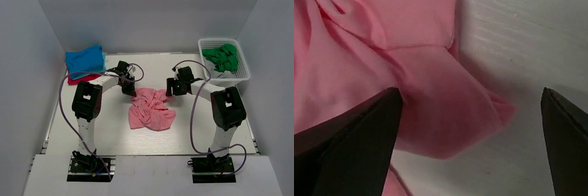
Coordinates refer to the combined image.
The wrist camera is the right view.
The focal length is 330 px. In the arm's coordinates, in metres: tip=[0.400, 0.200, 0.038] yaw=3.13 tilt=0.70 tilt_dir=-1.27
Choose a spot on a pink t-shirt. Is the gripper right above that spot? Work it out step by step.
Pink t-shirt: pixel (319, 46)
Where the gripper would land: (470, 96)
Gap right in the picture ≈ -0.066 m
Gap up in the picture ≈ 0.022 m
Picture right, in the arm's axes = (cos(yaw), sin(yaw)) = (cos(3.13), sin(3.13)) = (-1.000, 0.012)
Picture up, in the arm's axes = (-sin(yaw), cos(yaw)) = (-0.012, -1.000)
Move = gap right · picture right + gap up · picture up = -0.066 · (-1.000, 0.012) + 0.022 · (-0.012, -1.000) = (0.066, -0.023) m
New position = tip + move = (0.400, 0.200) + (0.066, -0.023) = (0.466, 0.177) m
Distance to move = √(0.066² + (-0.023)²) = 0.070 m
Lined up (within 0.02 m)? 0.070 ≥ 0.02, so no
